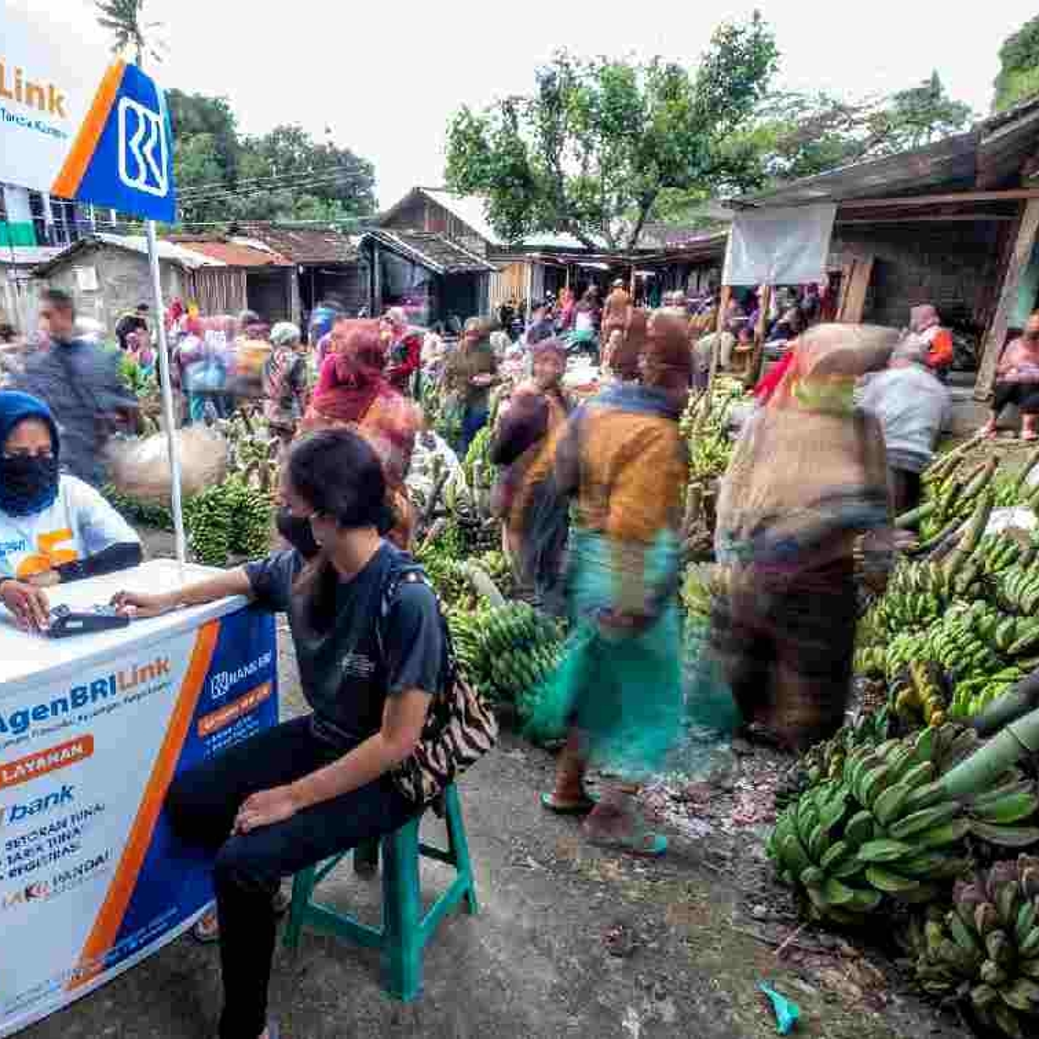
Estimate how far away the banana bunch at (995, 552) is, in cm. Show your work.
Edges: (973, 553), (1024, 553)
Real size ≈ 34.0 cm
Size in the image = 1024 - 973 = 51 px
Focal length ≈ 740 px
Distance = focal length * real size / size in the image = 740 * 34.0 / 51 = 493.3 cm
